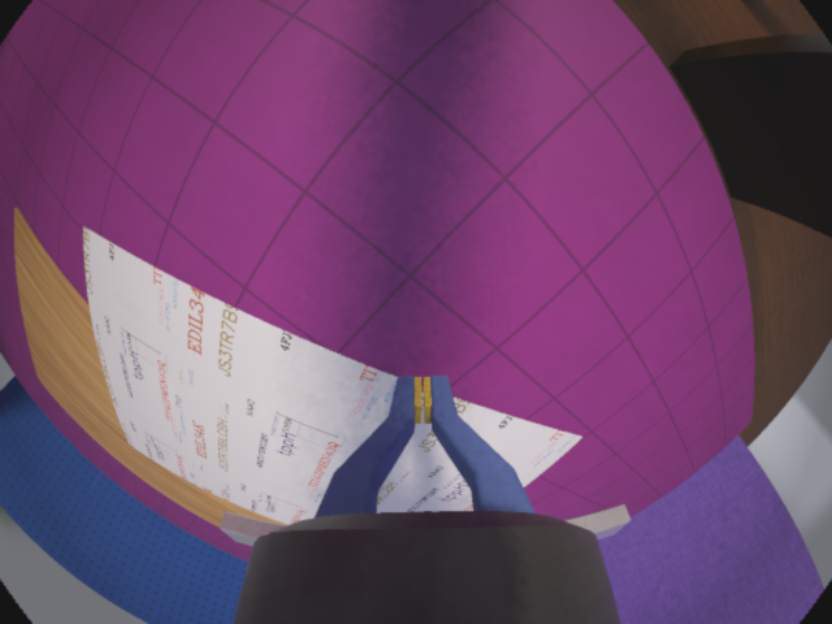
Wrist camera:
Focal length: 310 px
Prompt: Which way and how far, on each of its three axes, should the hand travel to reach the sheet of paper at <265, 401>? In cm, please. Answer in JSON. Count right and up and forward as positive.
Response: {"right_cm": -7.5, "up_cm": -2.2, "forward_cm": 0.9}

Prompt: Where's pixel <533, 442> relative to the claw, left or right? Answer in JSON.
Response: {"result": "right"}

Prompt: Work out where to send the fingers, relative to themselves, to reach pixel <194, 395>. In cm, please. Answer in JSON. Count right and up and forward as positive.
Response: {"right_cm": -12.5, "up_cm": -2.6, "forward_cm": 0.9}

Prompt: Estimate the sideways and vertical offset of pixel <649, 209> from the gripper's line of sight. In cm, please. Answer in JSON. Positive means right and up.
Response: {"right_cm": 8.7, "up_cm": 7.1}

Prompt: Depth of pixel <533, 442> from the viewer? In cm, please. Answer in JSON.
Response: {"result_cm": 14.6}

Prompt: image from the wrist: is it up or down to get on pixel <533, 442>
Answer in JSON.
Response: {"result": "down"}

